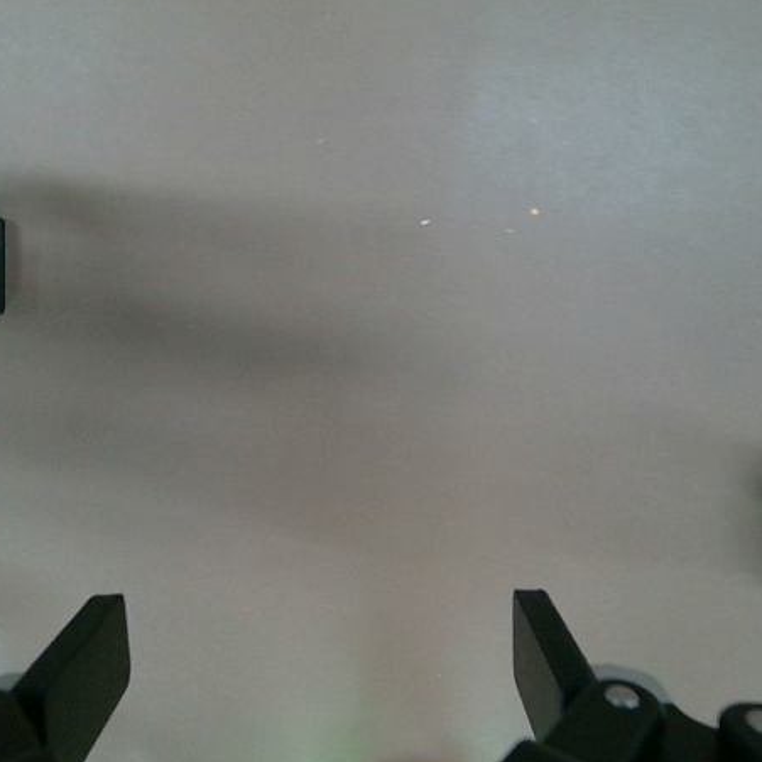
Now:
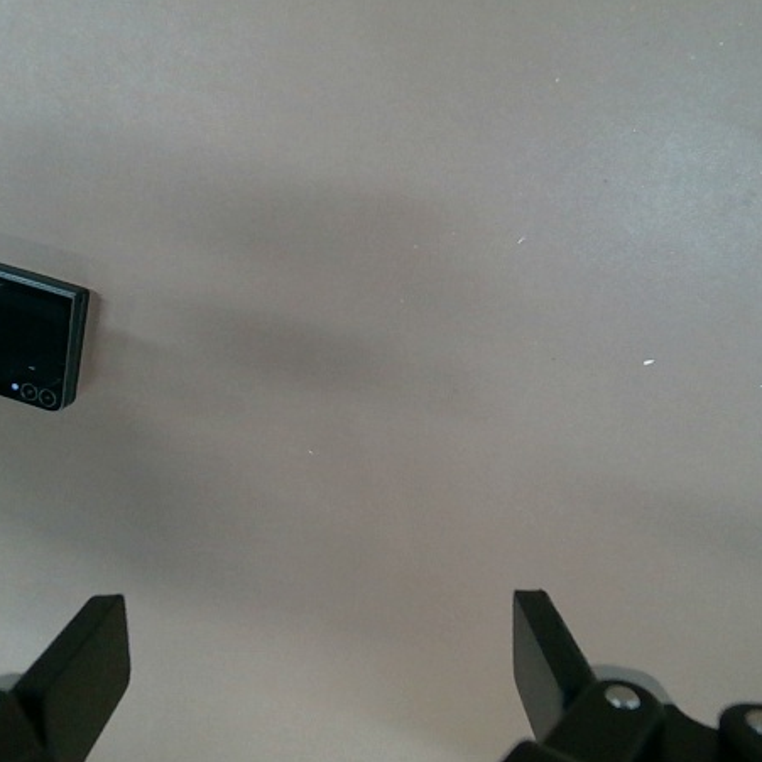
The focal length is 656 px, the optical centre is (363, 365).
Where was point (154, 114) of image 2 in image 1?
[37, 73]
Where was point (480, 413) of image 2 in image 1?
[312, 279]
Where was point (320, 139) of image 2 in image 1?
[164, 81]
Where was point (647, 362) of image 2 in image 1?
[426, 225]
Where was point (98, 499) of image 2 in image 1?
[33, 389]
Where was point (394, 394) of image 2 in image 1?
[247, 273]
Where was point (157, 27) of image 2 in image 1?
[30, 6]
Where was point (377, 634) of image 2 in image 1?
[263, 468]
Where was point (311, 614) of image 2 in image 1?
[211, 459]
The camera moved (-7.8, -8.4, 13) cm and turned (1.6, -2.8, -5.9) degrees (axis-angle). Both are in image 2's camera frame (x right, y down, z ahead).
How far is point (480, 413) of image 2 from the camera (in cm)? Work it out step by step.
Same point in image 1: (312, 279)
Lens distortion: small
Without the rotation = (312, 279) rotated by (-1.6, 2.8, 5.9) degrees = (352, 295)
Parallax in x = 352 - 480 = -128 px
Pixels from centre = 352 - 363 = -11 px
Depth = (focal length * move right - pixels from centre * move ahead) / parallax = (656 * (-7.8) - (-11) * 13) / (-128) = (-5116.8 - (-143)) / (-128) = -4973.8 / (-128) = 38.9 cm
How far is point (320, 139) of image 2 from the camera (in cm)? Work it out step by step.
Same point in image 1: (164, 81)
Lens distortion: small
Without the rotation = (164, 81) rotated by (-1.6, 2.8, 5.9) degrees = (229, 89)
Parallax in x = 229 - 320 = -91 px
Pixels from centre = 229 - 363 = -134 px
Depth = (focal length * move right - pixels from centre * move ahead) / parallax = (656 * (-7.8) - (-134) * 13) / (-91) = (-5116.8 - (-1742)) / (-91) = -3374.8 / (-91) = 37.1 cm
